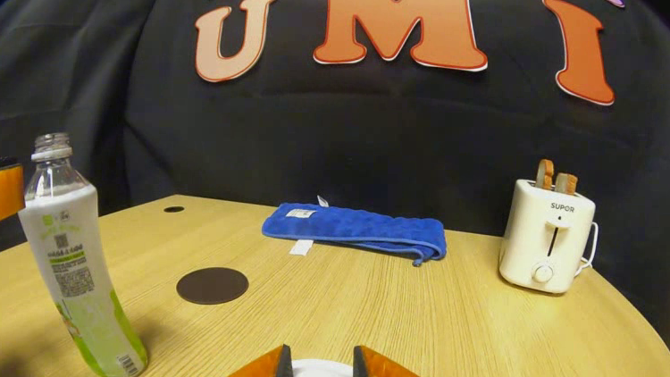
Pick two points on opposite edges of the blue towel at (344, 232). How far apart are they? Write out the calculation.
Actual size ≈ 33.2 cm
Endpoints: (265, 223), (445, 244)
Apparent size = √((445 - 265)² + (244 - 223)²) = 181 px
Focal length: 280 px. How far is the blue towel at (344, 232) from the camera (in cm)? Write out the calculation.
Depth = focal length · actual size / apparent size = 280 · 33.2 / 181 = 51.4 cm
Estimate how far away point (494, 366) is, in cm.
18.7
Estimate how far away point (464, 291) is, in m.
0.326
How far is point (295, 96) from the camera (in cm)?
56.1
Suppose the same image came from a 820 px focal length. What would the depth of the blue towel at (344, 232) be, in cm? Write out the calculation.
Depth = focal length · actual size / apparent size = 820 · 33.2 / 181 = 150.4 cm
